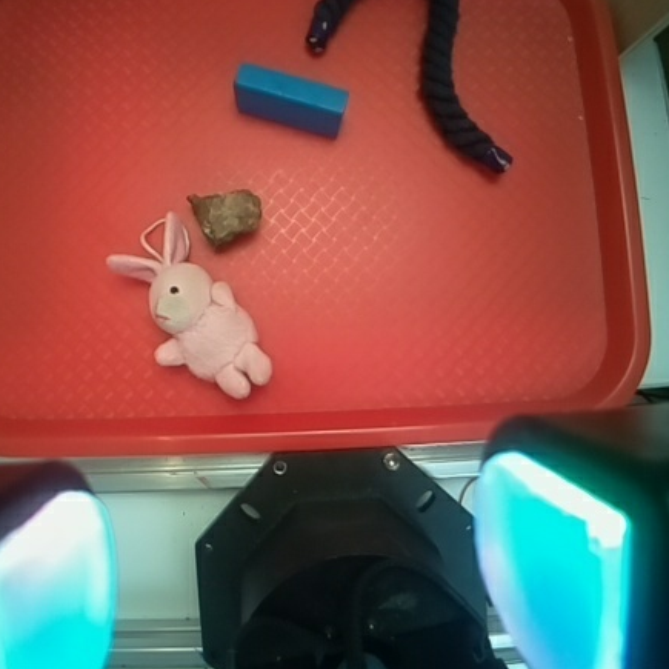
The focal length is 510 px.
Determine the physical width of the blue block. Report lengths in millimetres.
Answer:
27 mm
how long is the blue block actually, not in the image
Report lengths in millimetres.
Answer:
59 mm
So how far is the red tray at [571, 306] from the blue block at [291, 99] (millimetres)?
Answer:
195 mm
